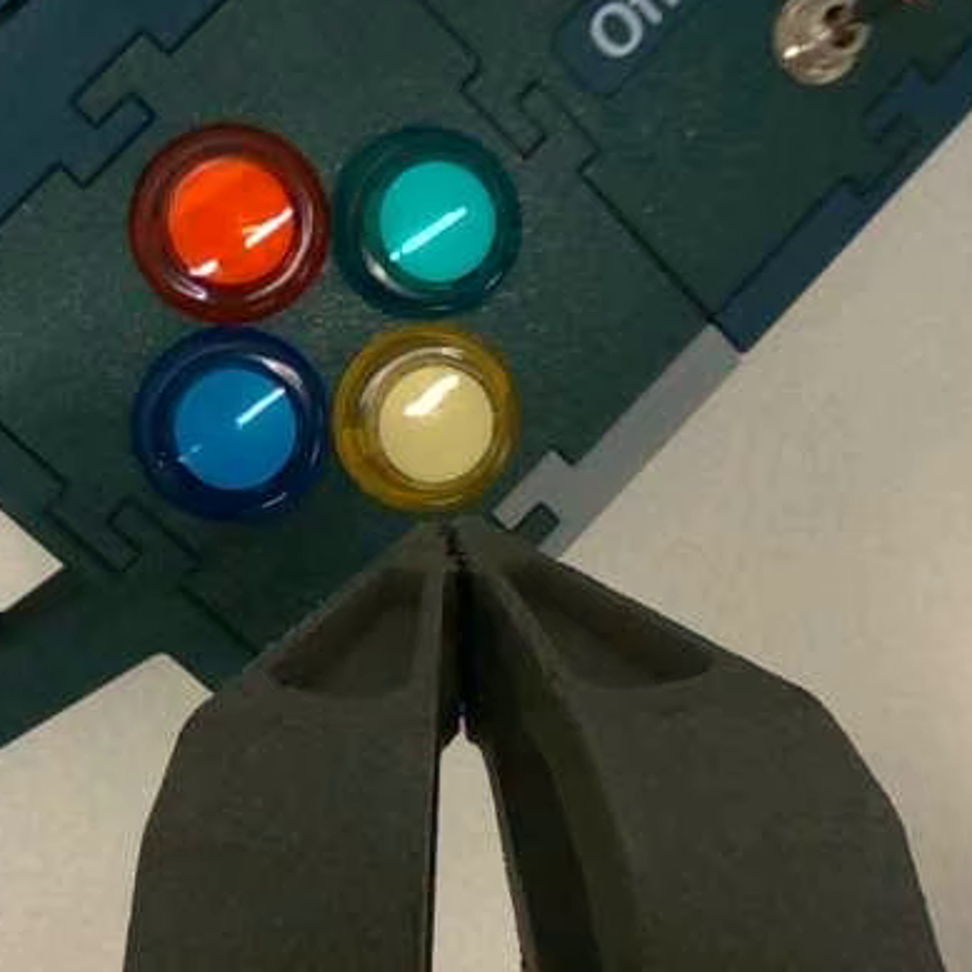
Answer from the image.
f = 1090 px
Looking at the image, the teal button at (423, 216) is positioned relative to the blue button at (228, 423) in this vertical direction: up.
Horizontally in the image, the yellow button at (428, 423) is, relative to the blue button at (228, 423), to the right.
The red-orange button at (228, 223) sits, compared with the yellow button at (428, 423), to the left in the photo.
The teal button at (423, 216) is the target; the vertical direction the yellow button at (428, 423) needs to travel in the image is up.
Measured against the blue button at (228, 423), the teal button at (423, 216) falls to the right in the image.
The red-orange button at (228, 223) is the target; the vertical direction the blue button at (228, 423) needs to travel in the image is up.
